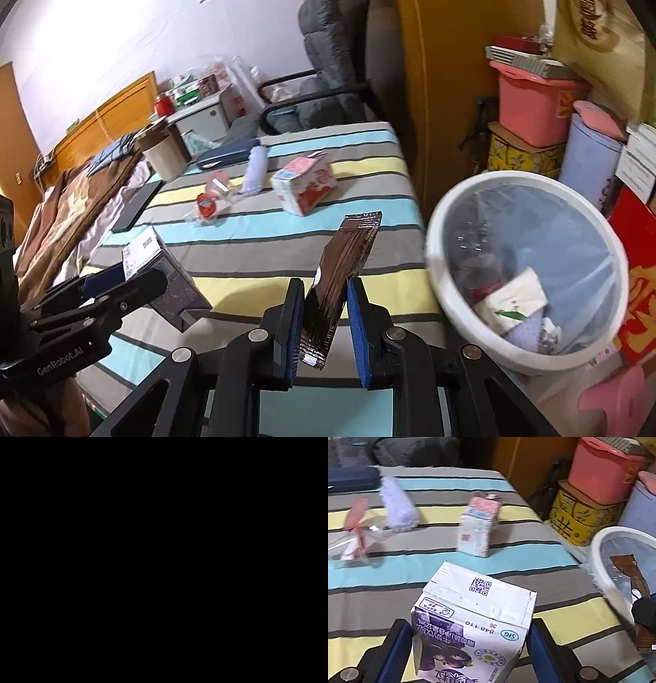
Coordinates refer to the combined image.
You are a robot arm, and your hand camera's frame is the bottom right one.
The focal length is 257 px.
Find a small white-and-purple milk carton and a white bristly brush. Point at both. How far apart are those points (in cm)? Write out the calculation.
Small white-and-purple milk carton: pixel (471, 632), depth ≈ 10.2 cm
White bristly brush: pixel (398, 509), depth ≈ 31.2 cm
Gap across the image ≈ 12.9 cm
Depth gap = 31.2 - 10.2 = 21.0 cm
Straight-line distance = √(gap across the image² + depth gap²) = √(12.9² + 21.0²) = 24.6 cm
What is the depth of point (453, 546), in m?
0.312
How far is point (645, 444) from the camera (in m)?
0.611
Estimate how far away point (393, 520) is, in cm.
31.0
